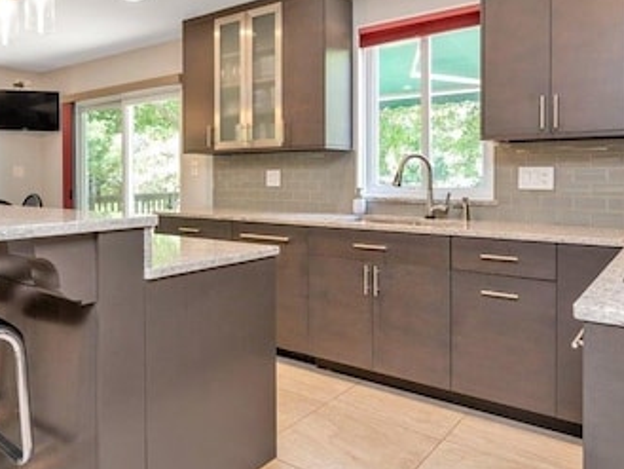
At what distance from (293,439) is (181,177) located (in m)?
2.83

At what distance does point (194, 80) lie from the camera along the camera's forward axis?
12.7ft

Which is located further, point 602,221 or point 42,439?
point 602,221

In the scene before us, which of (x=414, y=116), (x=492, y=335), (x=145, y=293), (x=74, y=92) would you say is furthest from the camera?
(x=74, y=92)

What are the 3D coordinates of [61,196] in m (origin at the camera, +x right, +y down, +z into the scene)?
(-2.74, -0.41, 5.60)

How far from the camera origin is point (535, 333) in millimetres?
2523

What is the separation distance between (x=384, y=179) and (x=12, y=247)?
8.74 feet

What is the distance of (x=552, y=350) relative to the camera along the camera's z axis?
2.49 metres

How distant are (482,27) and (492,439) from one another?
1941 millimetres

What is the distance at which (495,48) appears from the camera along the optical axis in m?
2.76

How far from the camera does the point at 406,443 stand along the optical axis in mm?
2411

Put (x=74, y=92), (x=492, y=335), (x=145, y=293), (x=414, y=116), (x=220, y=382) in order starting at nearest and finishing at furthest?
(x=145, y=293) → (x=220, y=382) → (x=492, y=335) → (x=414, y=116) → (x=74, y=92)

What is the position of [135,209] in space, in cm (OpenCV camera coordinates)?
(-173, -25, 510)

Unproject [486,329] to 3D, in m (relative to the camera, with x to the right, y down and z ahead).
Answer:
(0.77, 0.42, 2.63)

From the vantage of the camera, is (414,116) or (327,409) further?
(414,116)

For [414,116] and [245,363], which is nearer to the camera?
[245,363]

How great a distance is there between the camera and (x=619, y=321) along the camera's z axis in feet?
3.35

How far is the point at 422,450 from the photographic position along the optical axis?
2.35m

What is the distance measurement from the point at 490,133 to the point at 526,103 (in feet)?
0.71

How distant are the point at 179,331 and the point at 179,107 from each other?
3.47m

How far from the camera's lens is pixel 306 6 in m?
3.31

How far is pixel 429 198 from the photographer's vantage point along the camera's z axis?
10.5 ft

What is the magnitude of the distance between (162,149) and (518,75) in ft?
10.5
